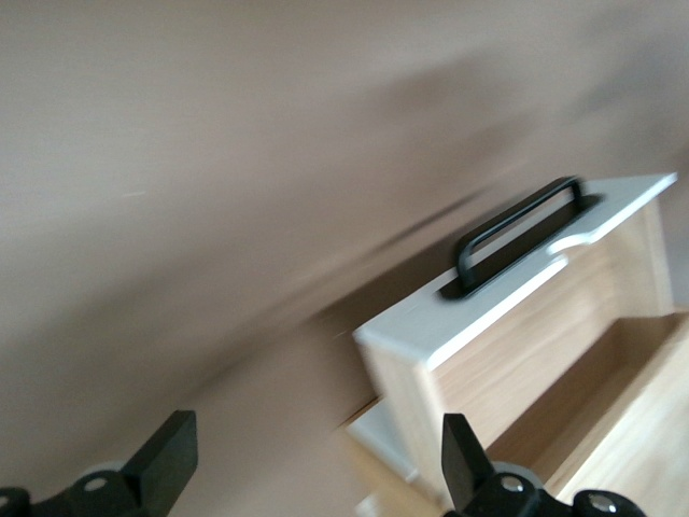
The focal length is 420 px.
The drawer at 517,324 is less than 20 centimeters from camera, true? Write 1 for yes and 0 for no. 0
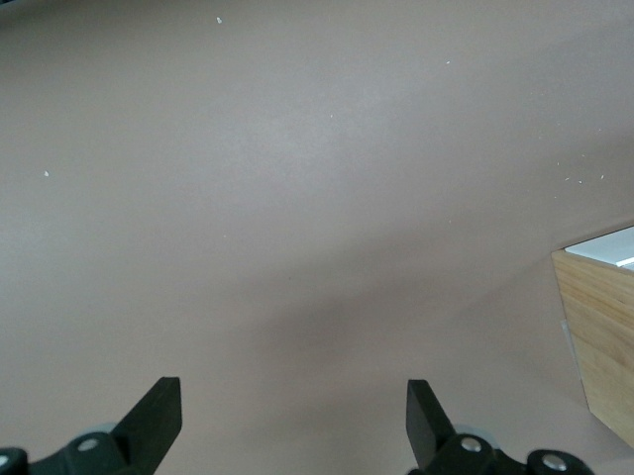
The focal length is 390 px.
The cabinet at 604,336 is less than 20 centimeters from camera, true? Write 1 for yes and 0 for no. 0
